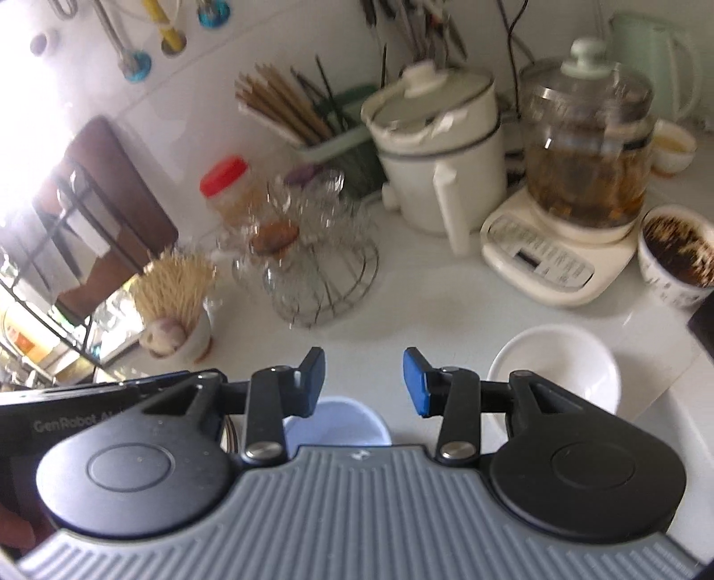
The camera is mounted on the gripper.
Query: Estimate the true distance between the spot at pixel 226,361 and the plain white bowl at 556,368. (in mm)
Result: roughly 421 millimetres
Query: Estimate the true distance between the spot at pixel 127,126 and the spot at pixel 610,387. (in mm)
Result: roughly 755 millimetres
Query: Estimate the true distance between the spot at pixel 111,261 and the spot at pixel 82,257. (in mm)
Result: roughly 62 millimetres
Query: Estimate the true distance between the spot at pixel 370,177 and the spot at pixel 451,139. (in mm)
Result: roughly 218 millimetres
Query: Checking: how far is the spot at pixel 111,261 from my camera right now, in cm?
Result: The spot at pixel 111,261 sits about 47.4 centimetres away.
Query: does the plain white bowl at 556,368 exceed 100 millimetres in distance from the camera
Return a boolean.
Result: true
